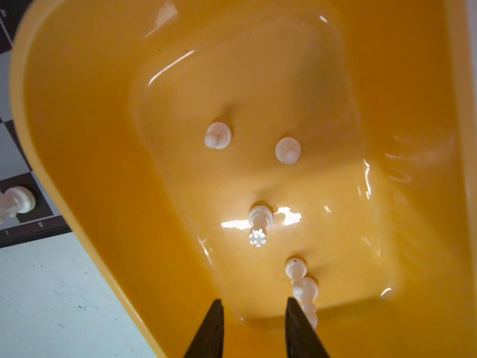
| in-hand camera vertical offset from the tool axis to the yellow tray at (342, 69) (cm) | up by 8.7 |
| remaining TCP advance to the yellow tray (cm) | 7.6 |
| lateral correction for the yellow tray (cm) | right by 5.3 |
